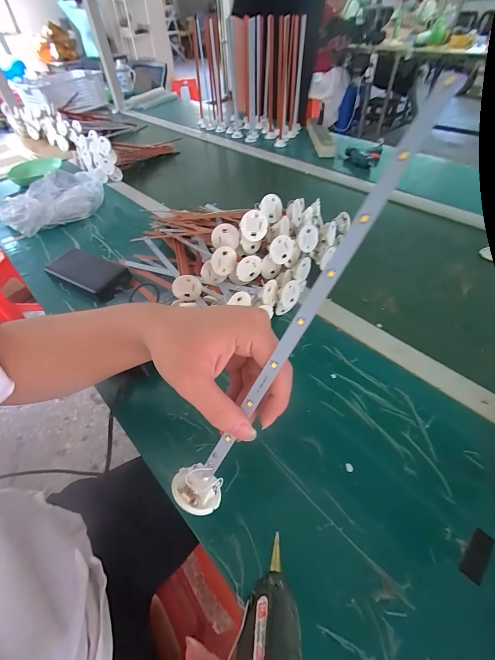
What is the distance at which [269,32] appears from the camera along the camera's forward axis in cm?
92.1

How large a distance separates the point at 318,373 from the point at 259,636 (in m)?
0.25

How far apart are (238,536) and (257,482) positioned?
48 mm

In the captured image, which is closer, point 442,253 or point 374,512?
point 374,512

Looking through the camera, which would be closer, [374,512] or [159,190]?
[374,512]

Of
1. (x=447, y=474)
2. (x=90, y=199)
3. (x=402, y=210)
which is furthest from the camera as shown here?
(x=90, y=199)

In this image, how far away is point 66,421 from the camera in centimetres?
115.9

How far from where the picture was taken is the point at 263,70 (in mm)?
1052

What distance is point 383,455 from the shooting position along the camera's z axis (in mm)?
300

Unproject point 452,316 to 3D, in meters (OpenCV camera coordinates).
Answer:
(0.317, -0.021, 0.445)

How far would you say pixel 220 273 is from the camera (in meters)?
0.39

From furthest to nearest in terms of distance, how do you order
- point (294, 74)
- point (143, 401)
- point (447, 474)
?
1. point (294, 74)
2. point (143, 401)
3. point (447, 474)

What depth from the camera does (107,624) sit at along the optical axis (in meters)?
0.29

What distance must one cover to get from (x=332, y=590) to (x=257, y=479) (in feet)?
0.34

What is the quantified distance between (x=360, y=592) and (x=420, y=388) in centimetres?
22.1

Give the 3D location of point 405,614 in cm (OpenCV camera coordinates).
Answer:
(12.3, 22.1, 22.4)

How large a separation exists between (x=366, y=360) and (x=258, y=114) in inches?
49.57

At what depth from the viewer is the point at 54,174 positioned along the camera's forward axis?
681mm

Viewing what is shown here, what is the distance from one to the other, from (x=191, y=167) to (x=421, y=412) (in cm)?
104.5

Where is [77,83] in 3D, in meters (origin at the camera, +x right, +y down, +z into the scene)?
(-0.871, -1.261, 1.475)

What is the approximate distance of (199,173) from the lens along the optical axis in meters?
1.03

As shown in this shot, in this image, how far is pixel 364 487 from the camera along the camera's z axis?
0.28 metres
